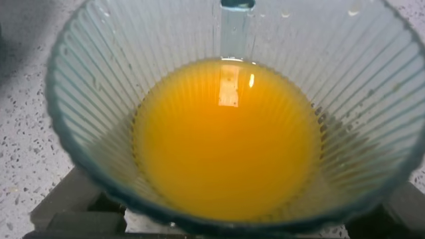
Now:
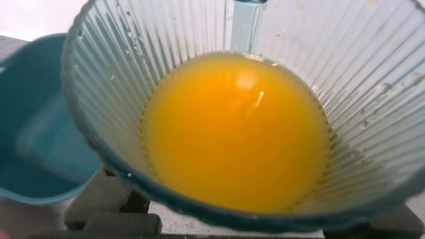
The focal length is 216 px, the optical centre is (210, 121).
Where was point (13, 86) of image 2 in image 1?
out of view
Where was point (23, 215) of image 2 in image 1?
out of view
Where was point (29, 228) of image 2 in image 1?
out of view
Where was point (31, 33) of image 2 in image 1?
out of view
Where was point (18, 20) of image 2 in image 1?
out of view
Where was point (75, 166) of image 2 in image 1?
out of view
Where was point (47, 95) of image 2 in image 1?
out of view
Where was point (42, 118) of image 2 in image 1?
out of view
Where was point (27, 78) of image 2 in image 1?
out of view
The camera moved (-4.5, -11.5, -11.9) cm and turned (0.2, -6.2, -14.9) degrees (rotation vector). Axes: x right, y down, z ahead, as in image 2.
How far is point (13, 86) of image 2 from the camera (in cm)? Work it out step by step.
Same point in image 1: out of view, so can't triangulate
Depth ≈ 29.3 cm
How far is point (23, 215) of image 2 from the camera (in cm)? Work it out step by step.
Same point in image 1: out of view, so can't triangulate
Depth ≈ 26.6 cm
